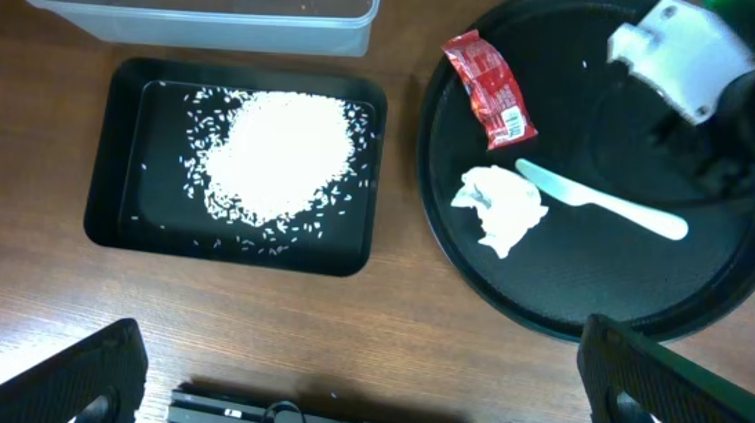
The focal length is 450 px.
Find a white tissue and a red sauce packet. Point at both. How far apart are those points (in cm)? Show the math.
White tissue: at (497, 190), depth ≈ 42.6 cm
Red sauce packet: at (479, 64), depth ≈ 43.1 cm
Gap across the image ≈ 12.3 cm
Depth gap = 43.1 − 42.6 = 0.5 cm
Distance = √(gap across the image² + depth gap²) = √(12.3² + 0.5²) = 12.3 cm
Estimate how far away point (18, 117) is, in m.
0.472
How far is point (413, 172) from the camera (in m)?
0.452
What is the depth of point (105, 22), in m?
0.413
